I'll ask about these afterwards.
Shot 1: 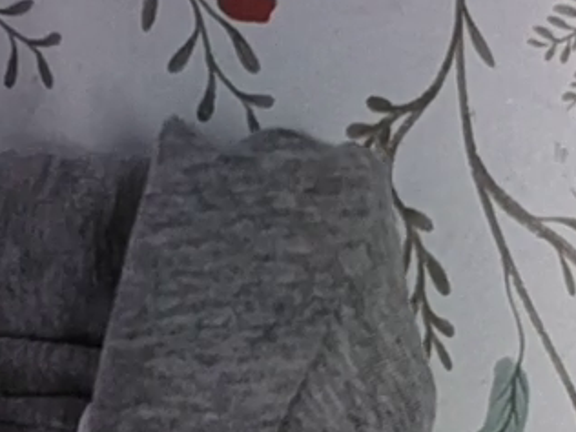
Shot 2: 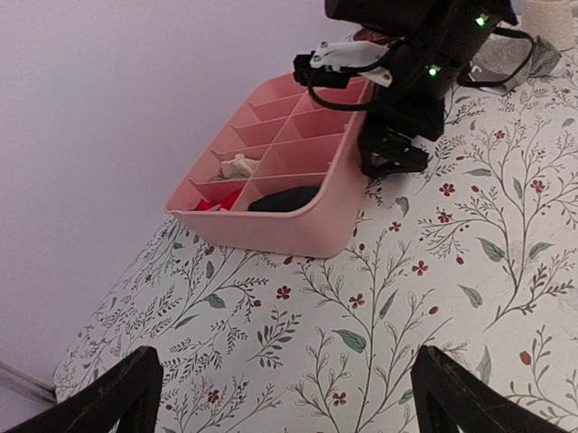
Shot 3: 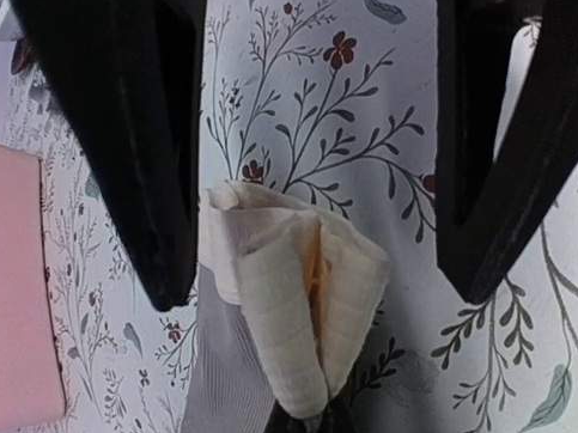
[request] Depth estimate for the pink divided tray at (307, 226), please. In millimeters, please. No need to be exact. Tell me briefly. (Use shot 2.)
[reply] The pink divided tray at (307, 226) sits about 265 mm away.
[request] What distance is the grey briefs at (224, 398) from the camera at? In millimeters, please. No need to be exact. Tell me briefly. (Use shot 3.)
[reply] 199 mm or so.
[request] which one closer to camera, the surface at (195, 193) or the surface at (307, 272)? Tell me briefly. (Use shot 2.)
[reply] The surface at (307, 272), it seems.
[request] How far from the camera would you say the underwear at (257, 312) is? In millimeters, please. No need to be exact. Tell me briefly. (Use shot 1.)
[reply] Depth: 71 mm.
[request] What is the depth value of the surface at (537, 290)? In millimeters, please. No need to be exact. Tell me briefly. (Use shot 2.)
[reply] 177 mm or so.
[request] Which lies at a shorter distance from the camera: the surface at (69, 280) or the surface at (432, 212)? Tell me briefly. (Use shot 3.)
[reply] Looks like the surface at (432, 212).
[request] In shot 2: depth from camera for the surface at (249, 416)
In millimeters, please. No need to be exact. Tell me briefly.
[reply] Estimated at 228 mm.
